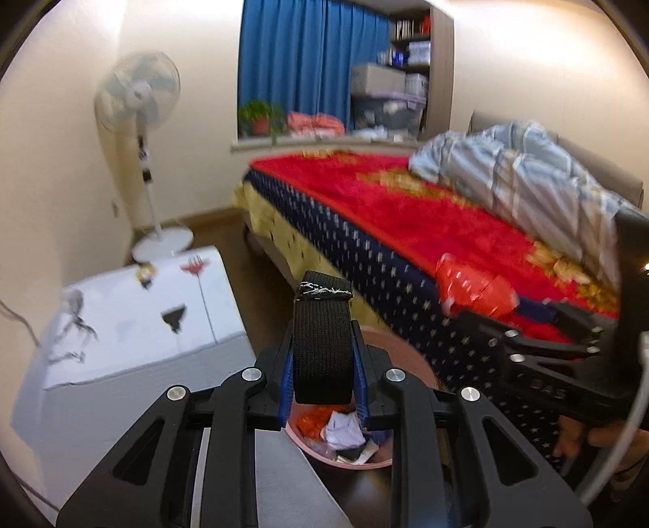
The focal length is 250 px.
The physical width of the black woven strap comes out to 0.024 m.
Between the pink trash bin and the black woven strap, the nearer to the camera turns out to be the black woven strap.
